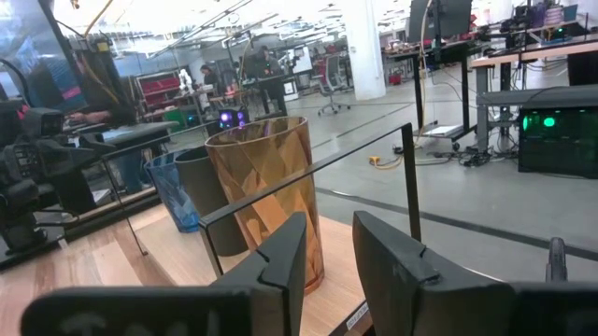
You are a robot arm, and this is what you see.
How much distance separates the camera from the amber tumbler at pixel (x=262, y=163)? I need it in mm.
234
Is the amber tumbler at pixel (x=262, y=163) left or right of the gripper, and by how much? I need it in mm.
40 to the left
